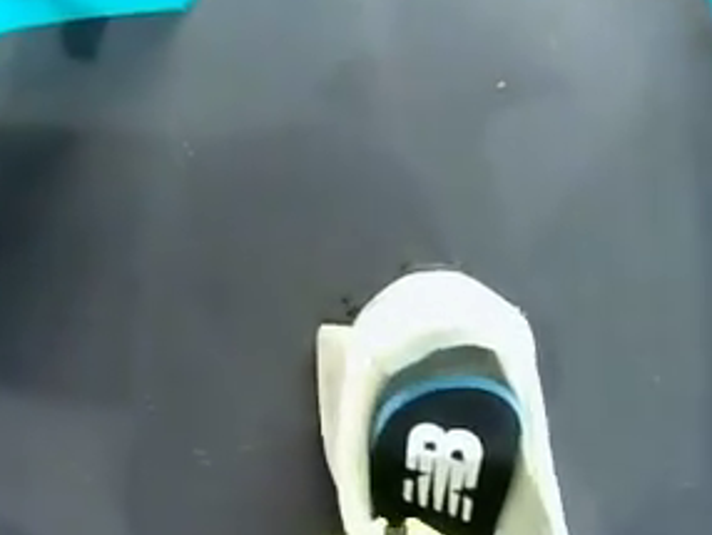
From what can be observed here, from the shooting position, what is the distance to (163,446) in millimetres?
244

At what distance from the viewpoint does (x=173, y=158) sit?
0.274m

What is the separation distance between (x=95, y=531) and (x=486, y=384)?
22.1 cm

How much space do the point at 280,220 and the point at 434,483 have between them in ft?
0.502

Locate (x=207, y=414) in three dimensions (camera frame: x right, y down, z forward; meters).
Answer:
(-0.076, 0.072, 0.249)

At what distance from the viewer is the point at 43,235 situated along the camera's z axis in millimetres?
259

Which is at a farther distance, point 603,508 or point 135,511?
point 603,508

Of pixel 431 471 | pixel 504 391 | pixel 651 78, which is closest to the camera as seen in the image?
pixel 504 391

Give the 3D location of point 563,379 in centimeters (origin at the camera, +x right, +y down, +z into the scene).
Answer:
(11.5, 6.0, 26.9)

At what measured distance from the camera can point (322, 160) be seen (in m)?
0.280

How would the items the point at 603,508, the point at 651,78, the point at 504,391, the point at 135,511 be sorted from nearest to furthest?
the point at 504,391 → the point at 135,511 → the point at 603,508 → the point at 651,78

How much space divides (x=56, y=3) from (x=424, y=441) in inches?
13.13

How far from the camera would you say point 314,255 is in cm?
27.0

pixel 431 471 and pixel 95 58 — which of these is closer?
pixel 431 471

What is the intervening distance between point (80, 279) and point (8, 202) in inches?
2.93

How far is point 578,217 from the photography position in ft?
0.945

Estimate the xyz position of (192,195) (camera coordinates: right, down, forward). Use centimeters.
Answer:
(-8.7, -4.0, 27.0)

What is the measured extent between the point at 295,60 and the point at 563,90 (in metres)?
0.167

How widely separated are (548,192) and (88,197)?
0.262 meters

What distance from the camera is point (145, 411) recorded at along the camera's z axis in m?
0.247

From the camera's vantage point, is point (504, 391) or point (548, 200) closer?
point (504, 391)

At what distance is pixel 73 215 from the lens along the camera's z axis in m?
0.263

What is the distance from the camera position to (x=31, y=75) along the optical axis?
277 millimetres
